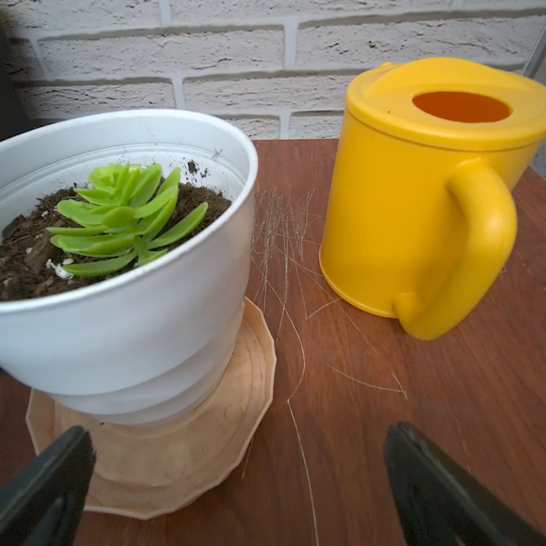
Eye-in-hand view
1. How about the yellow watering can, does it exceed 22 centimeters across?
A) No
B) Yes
A
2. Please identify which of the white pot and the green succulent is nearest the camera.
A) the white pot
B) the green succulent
A
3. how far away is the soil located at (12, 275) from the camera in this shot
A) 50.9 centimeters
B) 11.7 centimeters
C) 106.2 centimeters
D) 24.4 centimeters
B
